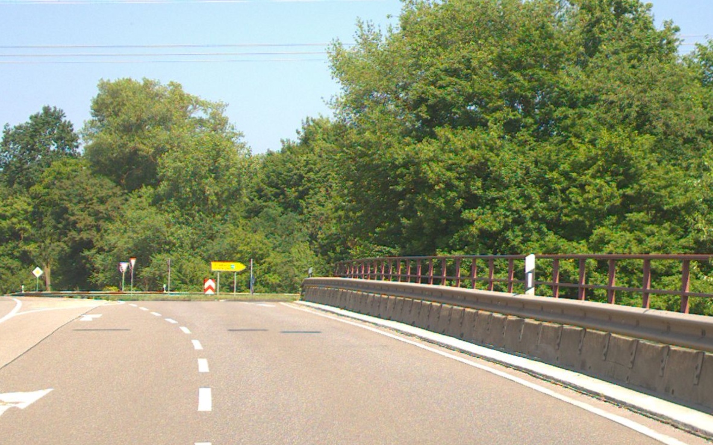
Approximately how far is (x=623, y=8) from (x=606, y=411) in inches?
1932

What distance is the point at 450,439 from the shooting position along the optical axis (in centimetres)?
1529

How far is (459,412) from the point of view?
17.8 m

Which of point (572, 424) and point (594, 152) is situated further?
point (594, 152)

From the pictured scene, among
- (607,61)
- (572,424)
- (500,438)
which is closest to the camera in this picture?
(500,438)

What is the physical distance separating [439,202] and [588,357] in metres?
39.1

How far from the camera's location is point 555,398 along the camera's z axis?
19.4 meters

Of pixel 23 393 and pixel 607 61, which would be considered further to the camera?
pixel 607 61

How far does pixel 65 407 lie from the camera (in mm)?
18294

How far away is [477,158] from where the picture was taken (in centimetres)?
6019

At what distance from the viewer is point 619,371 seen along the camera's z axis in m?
21.7

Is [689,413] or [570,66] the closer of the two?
[689,413]

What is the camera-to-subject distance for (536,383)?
21.3 metres

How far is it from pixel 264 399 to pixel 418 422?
9.54ft

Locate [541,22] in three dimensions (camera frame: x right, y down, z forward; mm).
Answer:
(5703, -6127, 63518)

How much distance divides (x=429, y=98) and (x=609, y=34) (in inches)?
276

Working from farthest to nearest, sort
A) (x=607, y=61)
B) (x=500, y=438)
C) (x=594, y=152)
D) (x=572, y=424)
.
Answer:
(x=607, y=61) > (x=594, y=152) > (x=572, y=424) > (x=500, y=438)

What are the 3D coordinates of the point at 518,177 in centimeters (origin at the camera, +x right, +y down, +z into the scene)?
(484, -136, 6175)

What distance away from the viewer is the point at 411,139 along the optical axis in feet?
212

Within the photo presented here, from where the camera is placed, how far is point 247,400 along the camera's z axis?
19357 millimetres

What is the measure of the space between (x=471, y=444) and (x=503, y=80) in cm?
4843

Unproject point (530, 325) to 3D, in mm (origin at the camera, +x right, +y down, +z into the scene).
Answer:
(2342, 1378, 27744)

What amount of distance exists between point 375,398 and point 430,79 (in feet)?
164
